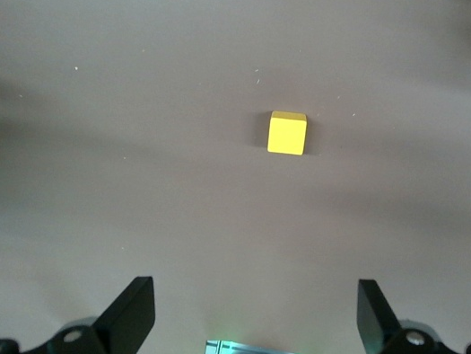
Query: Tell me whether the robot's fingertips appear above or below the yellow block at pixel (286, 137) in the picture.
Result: The robot's fingertips appear below the yellow block at pixel (286, 137) in the picture.
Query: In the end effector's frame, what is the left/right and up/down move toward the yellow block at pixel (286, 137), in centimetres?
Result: The gripper should go 2.0 cm right and 5.5 cm up.
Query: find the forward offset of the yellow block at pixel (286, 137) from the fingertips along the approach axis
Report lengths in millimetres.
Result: 323 mm forward.
